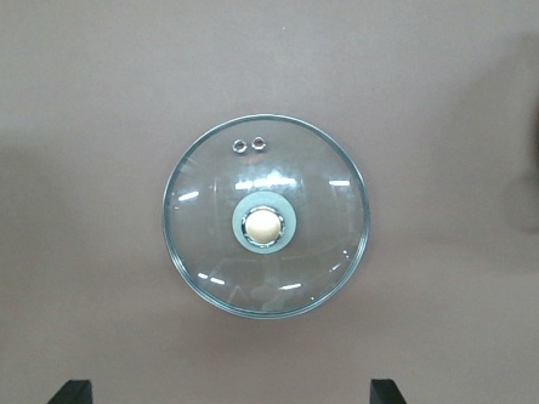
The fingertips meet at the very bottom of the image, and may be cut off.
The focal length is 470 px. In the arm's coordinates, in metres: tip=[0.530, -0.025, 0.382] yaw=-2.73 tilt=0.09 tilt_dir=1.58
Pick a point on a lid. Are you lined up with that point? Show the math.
Lid: at (267, 208)
Spot straight below the gripper: (263, 220)
Error right in the picture ≈ 0.004 m
Error up in the picture ≈ 0.010 m
Picture right, in the arm's axes = (cos(yaw), sin(yaw)) = (cos(-2.73), sin(-2.73)) = (-0.916, -0.400)
Picture up, in the arm's axes = (-sin(yaw), cos(yaw)) = (0.400, -0.916)
Move = error right * picture right + error up * picture up = 0.004 * (-0.916, -0.400) + 0.010 * (0.400, -0.916) = (0.000, -0.011) m
Target = tip + move = (0.530, -0.025) + (0.000, -0.011) = (0.530, -0.036) m
Length of the move = sqrt(0.000^2 + (-0.011)^2) = 0.011 m
Lined up (within 0.02 m)? 0.011 < 0.02, so yes
